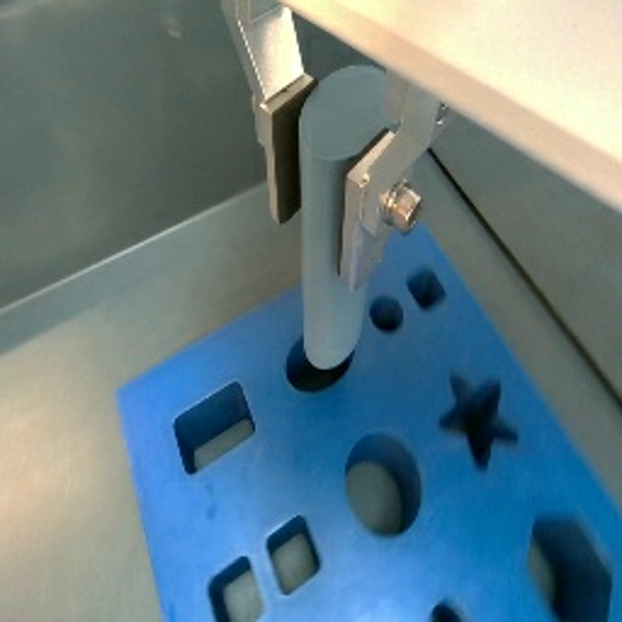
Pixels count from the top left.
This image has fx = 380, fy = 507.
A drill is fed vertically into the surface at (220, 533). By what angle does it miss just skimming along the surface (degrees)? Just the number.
90
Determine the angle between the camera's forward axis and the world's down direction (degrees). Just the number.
32
